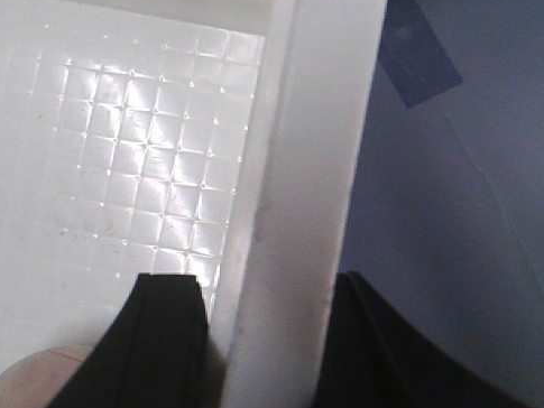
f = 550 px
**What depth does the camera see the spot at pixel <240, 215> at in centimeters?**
9cm

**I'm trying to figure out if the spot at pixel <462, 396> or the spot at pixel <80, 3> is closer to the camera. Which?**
The spot at pixel <462, 396>

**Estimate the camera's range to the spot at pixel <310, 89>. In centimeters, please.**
9cm

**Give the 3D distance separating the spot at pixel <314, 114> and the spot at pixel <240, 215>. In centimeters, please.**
2cm

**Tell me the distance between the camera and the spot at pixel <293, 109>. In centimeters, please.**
9cm

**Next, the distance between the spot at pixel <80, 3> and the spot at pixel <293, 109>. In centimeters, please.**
27cm

